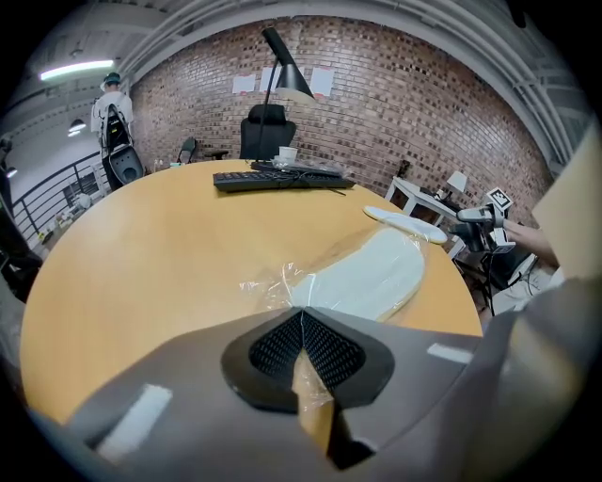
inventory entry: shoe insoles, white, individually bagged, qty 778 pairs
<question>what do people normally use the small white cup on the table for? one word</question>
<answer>drinking</answer>
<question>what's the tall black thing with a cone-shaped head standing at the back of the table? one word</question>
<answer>lamp</answer>
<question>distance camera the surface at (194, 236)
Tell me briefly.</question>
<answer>Estimated at 6.8 inches.</answer>
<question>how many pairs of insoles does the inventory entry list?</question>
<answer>778 pairs</answer>
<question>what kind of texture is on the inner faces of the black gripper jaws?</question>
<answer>a grid of small dimples</answer>
